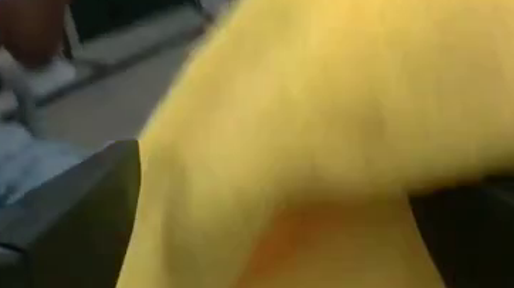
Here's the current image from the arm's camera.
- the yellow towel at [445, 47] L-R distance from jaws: 1.0 in right
